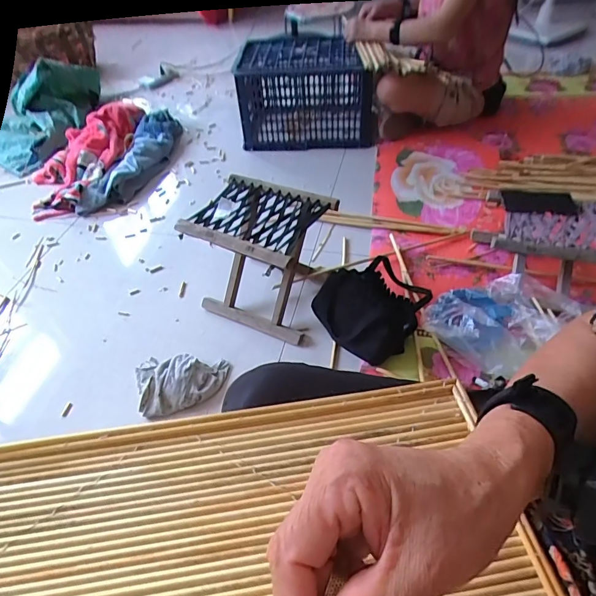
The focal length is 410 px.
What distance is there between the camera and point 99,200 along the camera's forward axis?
1298 mm

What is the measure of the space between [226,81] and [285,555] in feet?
5.971

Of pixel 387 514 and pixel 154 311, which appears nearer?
pixel 387 514

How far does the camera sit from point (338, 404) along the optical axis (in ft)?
1.141

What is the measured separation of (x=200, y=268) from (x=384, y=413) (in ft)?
2.759

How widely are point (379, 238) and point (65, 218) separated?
0.967 metres

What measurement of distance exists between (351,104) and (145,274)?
792 millimetres

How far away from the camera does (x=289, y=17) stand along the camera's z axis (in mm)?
1270

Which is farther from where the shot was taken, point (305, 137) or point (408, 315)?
point (305, 137)

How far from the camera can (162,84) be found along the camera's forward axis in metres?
1.879

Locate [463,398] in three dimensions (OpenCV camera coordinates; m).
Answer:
(0.137, 0.084, 0.343)

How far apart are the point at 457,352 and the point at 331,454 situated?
2.489 feet

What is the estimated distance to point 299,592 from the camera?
0.520 feet

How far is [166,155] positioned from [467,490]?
4.925 feet

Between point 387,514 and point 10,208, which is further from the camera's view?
point 10,208

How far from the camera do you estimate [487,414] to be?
26.7 centimetres

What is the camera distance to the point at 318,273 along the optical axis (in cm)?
108.0

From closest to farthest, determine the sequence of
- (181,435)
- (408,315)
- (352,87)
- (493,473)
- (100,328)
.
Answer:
(493,473)
(181,435)
(408,315)
(100,328)
(352,87)

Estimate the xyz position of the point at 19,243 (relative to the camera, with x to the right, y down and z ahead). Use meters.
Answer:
(-0.827, -0.163, 1.230)

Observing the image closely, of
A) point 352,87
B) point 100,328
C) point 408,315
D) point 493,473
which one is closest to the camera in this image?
point 493,473

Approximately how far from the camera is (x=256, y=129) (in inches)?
56.53

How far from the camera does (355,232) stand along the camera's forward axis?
3.883ft

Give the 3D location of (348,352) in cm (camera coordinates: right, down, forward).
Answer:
(11.1, 11.9, 90.5)
